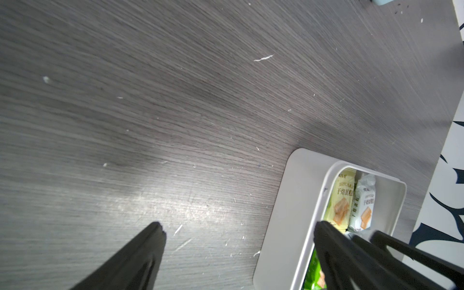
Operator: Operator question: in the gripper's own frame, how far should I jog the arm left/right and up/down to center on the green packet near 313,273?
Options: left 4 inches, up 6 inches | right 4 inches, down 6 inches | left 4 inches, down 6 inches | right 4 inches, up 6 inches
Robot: right 4 inches, down 6 inches
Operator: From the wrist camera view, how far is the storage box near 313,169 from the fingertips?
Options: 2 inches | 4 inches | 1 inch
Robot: 4 inches
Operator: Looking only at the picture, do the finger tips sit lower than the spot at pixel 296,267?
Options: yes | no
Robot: no
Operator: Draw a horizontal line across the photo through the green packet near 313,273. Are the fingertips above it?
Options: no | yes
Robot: yes
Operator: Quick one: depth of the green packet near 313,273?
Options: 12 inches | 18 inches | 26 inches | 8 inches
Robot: 8 inches
